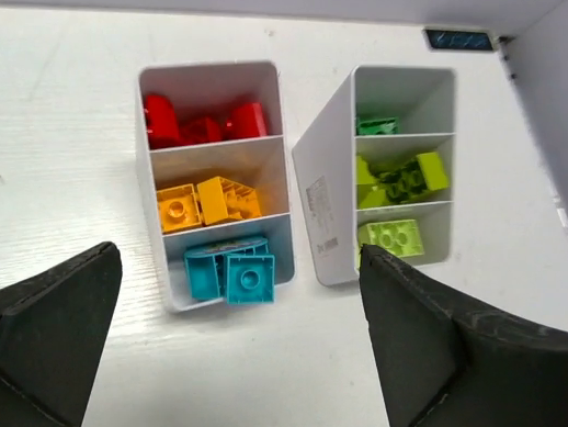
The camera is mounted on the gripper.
The distance between the lens and the surface at (139, 395) is 0.33 m.
The vector from the surface at (322, 194) to the dark label at (457, 40) has a length of 0.34 m.
Between the dark label at (457, 40) and the surface at (446, 242), the greater distance from the camera belongs to the dark label at (457, 40).
From where the picture was taken, the surface at (87, 57) is about 0.39 m away.
Looking through the camera, the surface at (508, 372) is about 0.06 m away.
In the depth comparison of the surface at (395, 315) and the surface at (322, 194), the closer one is the surface at (395, 315).
The surface at (57, 81) has a depth from the camera of 0.37 m.
